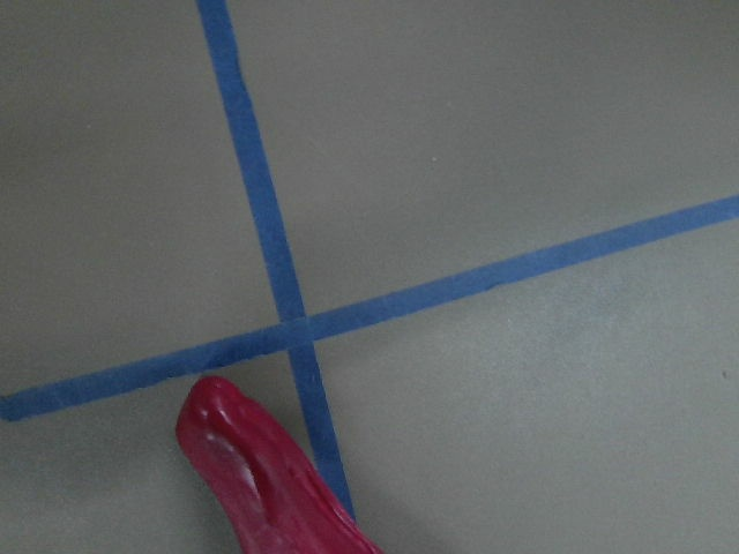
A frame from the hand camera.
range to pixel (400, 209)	204 millimeters
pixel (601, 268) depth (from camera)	225 millimeters
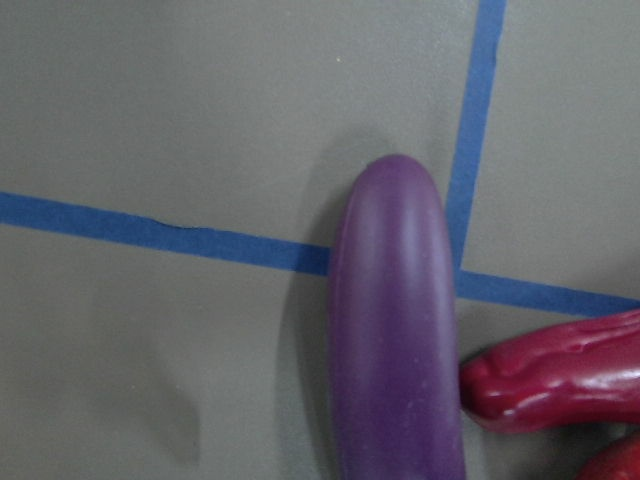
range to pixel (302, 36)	152 millimeters
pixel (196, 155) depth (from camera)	151 millimeters
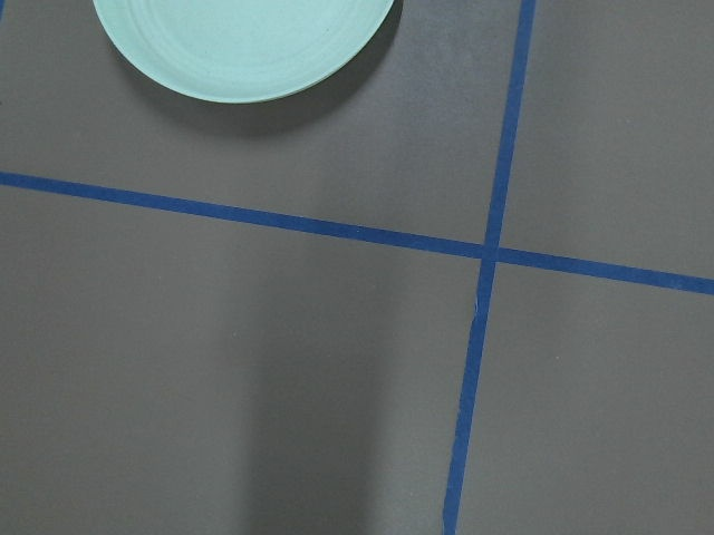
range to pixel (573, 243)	351 millimeters
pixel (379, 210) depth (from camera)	365 millimeters
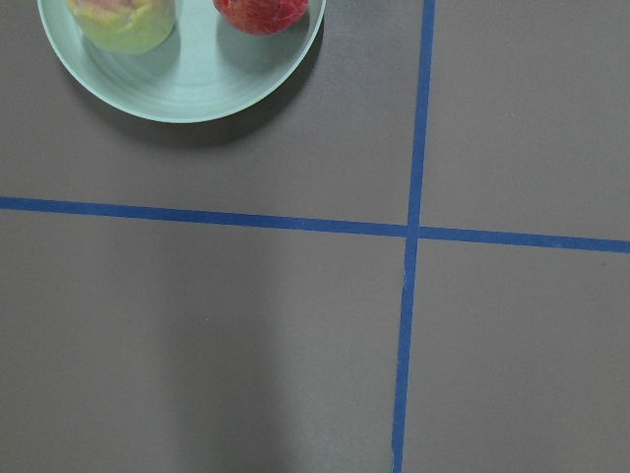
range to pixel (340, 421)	384 millimeters
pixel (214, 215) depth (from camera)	383 millimeters
